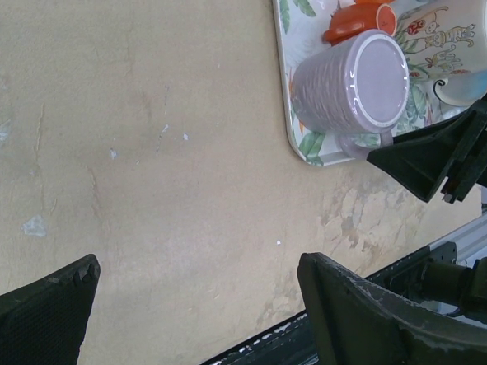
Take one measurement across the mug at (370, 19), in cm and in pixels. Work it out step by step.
True size: about 7.1 cm
Edge pixels: (330, 27), (395, 15)
Size in the image = sqrt((395 - 330)^2 + (27 - 15)^2) = 66 px
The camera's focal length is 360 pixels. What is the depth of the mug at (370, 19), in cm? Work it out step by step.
Distance from the camera = focal length * true size / size in the image = 360 * 7.1 / 66 = 38.7 cm
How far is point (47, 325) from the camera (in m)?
0.11
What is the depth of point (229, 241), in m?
0.37
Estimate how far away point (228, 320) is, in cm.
38.1
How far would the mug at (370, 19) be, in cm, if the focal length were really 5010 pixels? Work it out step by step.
Distance from the camera = focal length * true size / size in the image = 5010 * 7.1 / 66 = 539.0 cm
